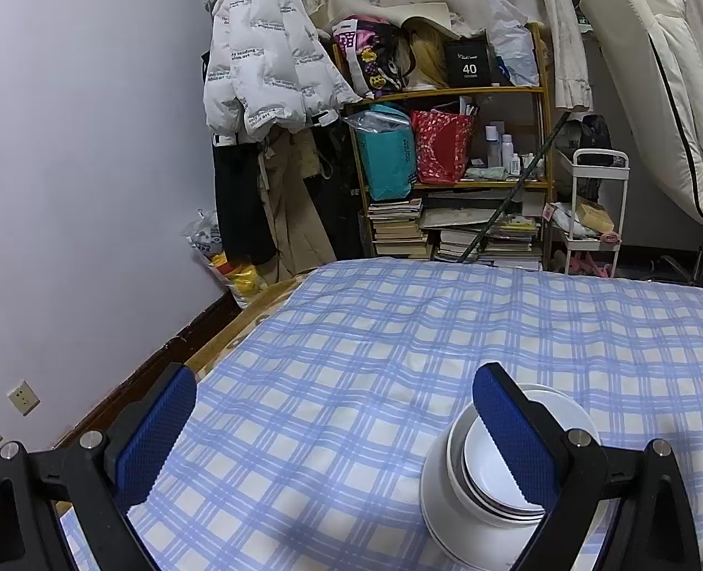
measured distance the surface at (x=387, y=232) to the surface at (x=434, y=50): 68 cm
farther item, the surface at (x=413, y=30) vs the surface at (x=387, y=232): the surface at (x=387, y=232)
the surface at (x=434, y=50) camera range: 90 cm
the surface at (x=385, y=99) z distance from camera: 101 cm
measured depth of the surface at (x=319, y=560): 23 cm
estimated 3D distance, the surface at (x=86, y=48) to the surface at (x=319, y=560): 140 cm
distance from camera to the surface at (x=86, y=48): 65 cm
